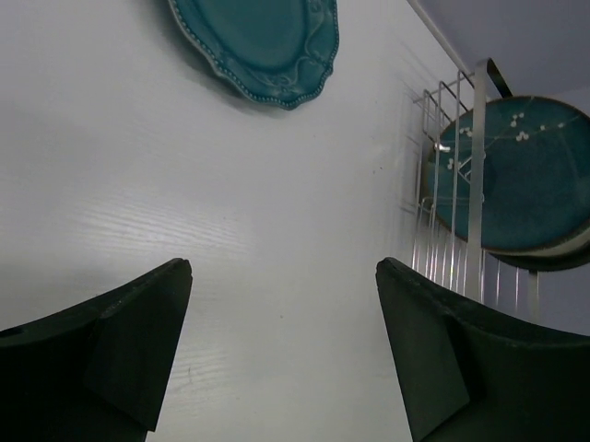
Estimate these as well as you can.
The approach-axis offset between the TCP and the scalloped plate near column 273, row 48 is 25 cm.
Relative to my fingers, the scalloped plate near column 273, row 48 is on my left.
